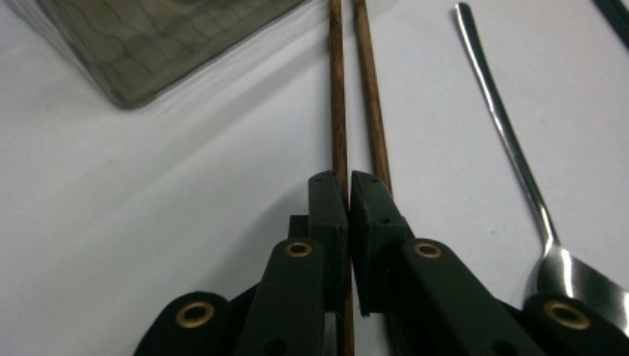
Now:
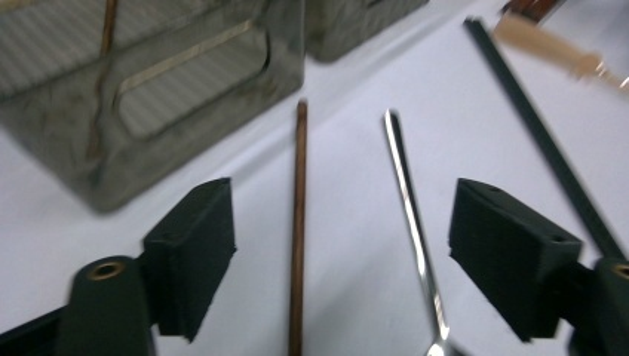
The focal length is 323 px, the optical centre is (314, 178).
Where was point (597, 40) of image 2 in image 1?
out of view
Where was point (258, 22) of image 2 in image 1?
out of view
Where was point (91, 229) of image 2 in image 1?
[113, 123]
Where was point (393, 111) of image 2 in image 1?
[464, 4]
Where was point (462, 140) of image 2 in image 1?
[545, 39]
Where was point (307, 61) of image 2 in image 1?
out of view
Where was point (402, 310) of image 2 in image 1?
[502, 219]
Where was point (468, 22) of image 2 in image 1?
out of view
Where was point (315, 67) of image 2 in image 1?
out of view
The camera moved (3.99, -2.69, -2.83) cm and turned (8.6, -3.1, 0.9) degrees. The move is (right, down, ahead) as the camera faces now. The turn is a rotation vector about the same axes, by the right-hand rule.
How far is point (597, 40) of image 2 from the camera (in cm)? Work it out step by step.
Same point in image 1: out of view, so can't triangulate
Estimated depth ≈ 27.4 cm
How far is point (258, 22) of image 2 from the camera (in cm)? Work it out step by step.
Same point in image 1: out of view, so can't triangulate
Estimated depth ≈ 16.0 cm
